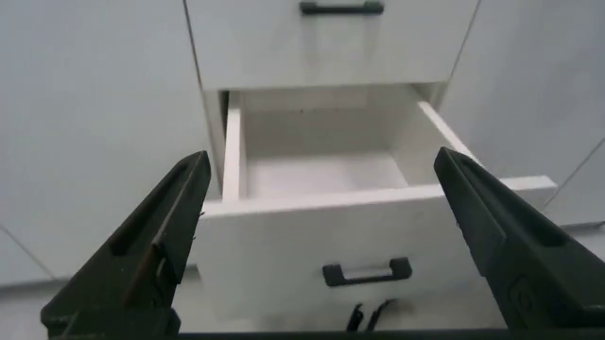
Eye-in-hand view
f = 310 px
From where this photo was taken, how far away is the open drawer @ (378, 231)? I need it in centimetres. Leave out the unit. 32.0
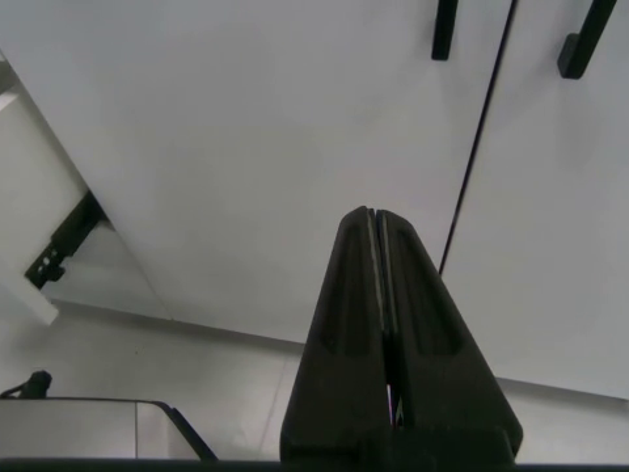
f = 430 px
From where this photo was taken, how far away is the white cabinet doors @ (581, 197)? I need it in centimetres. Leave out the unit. 38.0
